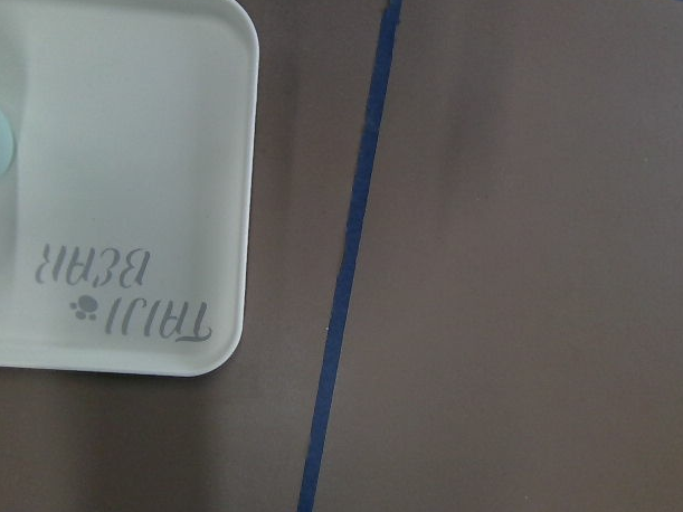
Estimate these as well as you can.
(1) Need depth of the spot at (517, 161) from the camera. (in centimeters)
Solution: 32.6 centimeters
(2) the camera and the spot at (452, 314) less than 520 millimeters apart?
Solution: yes
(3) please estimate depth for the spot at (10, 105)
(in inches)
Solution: 11.6 inches
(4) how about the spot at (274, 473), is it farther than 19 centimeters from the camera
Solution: yes
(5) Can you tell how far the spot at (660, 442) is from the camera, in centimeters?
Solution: 36.3 centimeters
